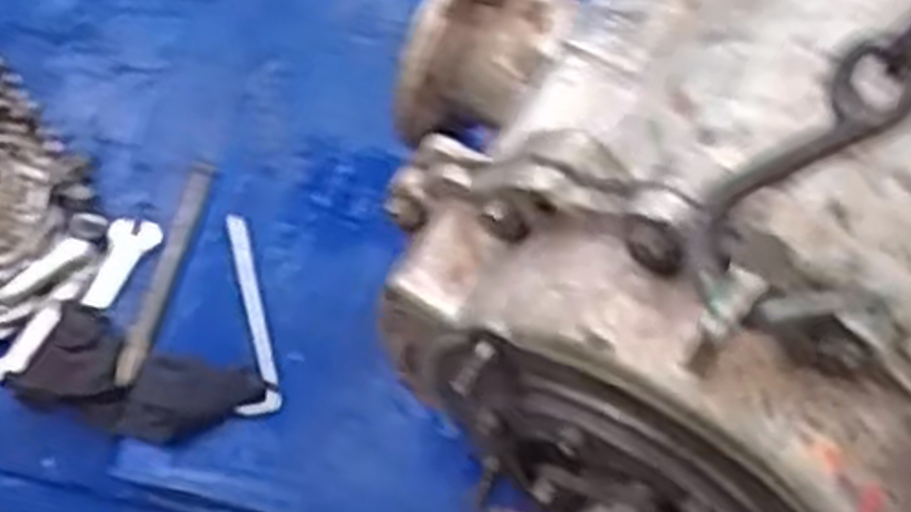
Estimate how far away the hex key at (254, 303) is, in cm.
110.5
